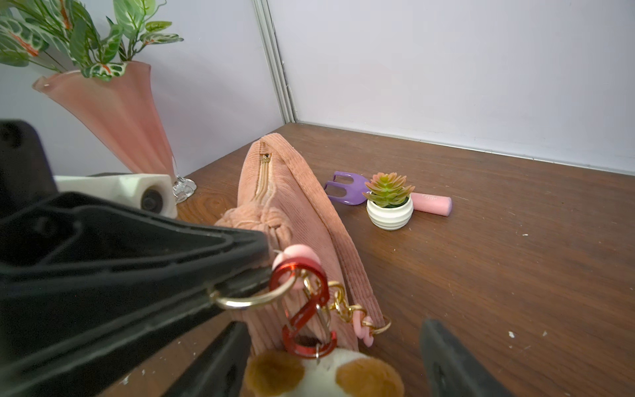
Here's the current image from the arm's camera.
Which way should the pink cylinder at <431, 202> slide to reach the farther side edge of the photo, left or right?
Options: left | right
left
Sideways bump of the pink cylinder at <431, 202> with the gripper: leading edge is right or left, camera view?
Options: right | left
right
